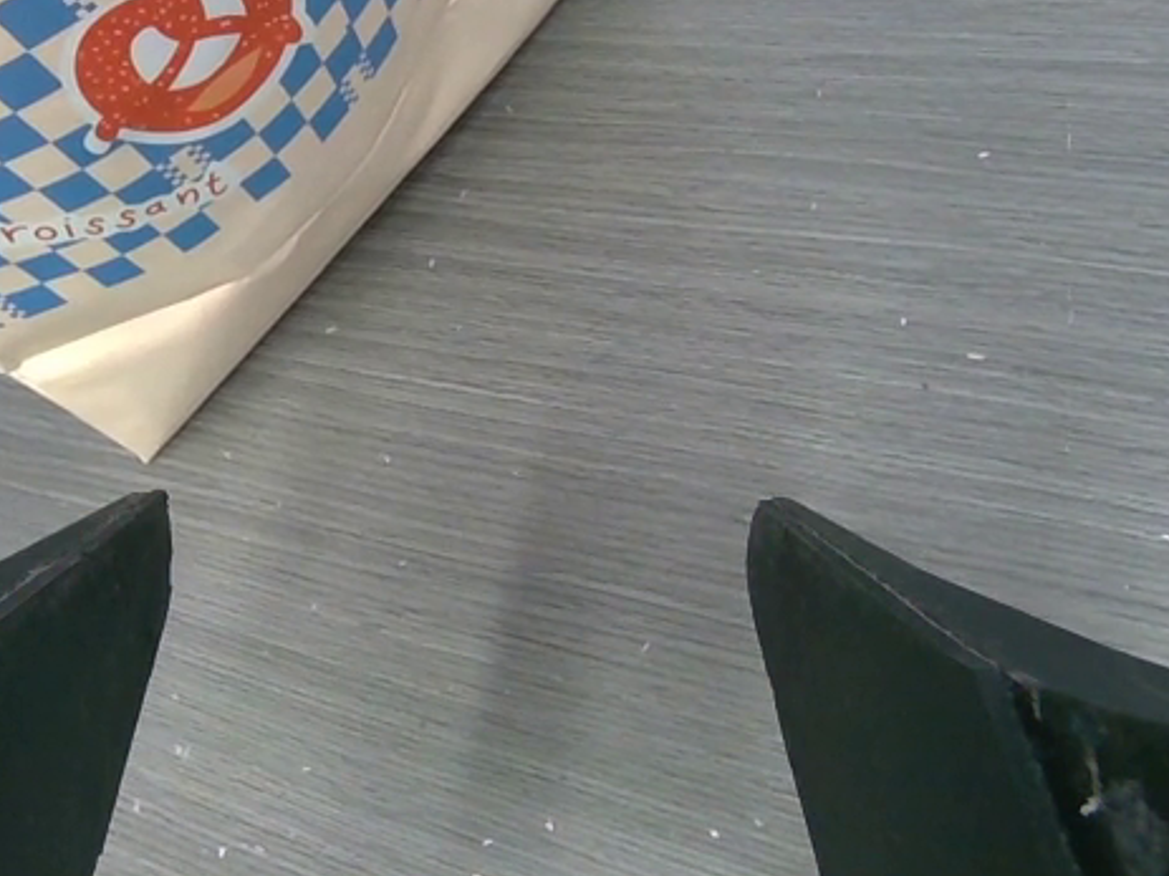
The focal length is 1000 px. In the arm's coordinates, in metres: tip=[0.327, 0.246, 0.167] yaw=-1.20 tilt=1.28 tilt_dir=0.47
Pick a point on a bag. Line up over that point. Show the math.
Bag: at (74, 59)
Going straight down, the gripper lands at: (636, 655)
Error right in the image: about -0.085 m
Error up in the image: about 0.109 m
Image right, in the arm's axes = (cos(yaw), sin(yaw)) = (cos(-1.20), sin(-1.20)) = (0.362, -0.932)
Image up, in the arm's axes = (-sin(yaw), cos(yaw)) = (0.932, 0.362)
Move = error right * image right + error up * image up = -0.085 * (0.362, -0.932) + 0.109 * (0.932, 0.362) = (0.071, 0.119) m
Target = tip + move = (0.327, 0.246) + (0.071, 0.119) = (0.398, 0.365) m
Length of the move = sqrt(0.071^2 + 0.119^2) = 0.139 m
Lined up before the move (within 0.02 m)? 0.139 >= 0.02, so no
